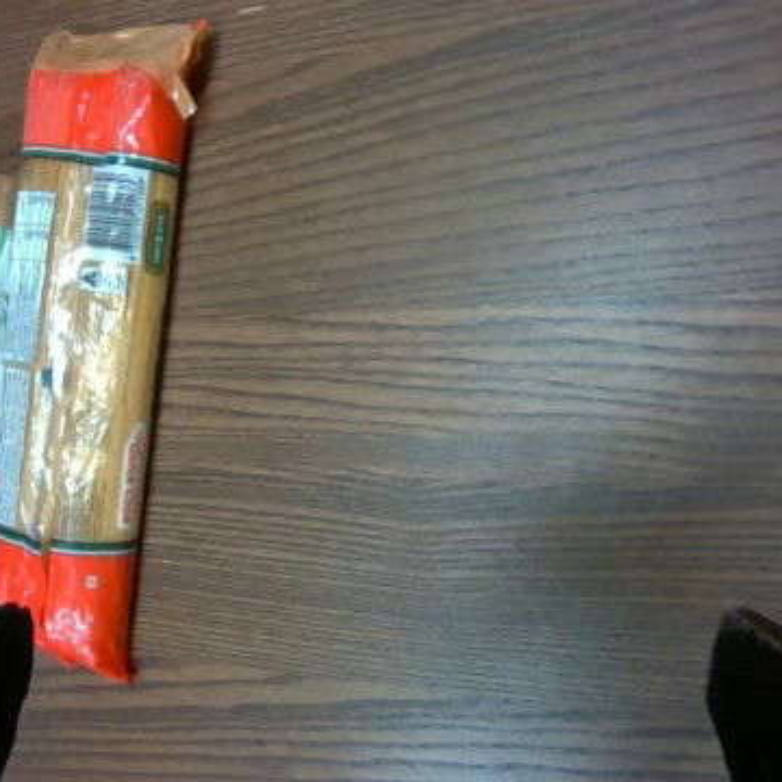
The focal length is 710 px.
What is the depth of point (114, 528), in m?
0.332
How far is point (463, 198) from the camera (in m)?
0.303
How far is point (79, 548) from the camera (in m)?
0.327
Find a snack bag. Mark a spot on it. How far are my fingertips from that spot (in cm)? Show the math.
Where the fingertips would meet: at (363, 646), depth ~ 9.5 cm
Snack bag: at (114, 107), depth ~ 32.1 cm
Ahead = object depth - fingertip depth = 32.1 - 9.5 = 22.6 cm
Right of the fingertips ~ -11.5 cm
Down from the fingertips ~ -16.3 cm
Distance = sqrt(ahead**2 + right**2 + down**2) = sqrt(22.6**2 + (-11.5)**2 + (-16.3)**2) = 30.1 cm
